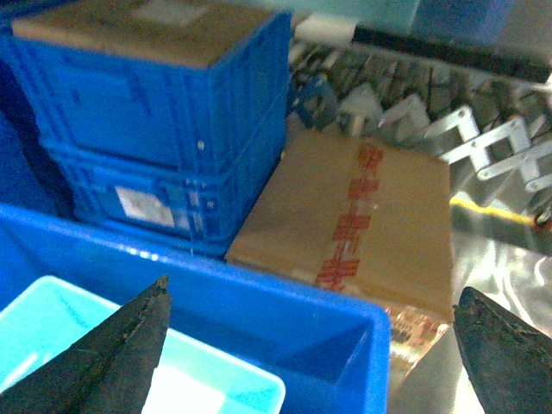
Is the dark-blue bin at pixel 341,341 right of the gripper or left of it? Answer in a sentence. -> Aligning the TCP with the dark-blue bin at pixel 341,341 requires a shift to the right.
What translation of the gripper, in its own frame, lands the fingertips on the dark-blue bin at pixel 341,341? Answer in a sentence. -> Move the gripper 5.3 cm right, 23.0 cm down and 17.4 cm forward.
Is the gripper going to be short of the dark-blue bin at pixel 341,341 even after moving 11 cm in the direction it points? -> Yes
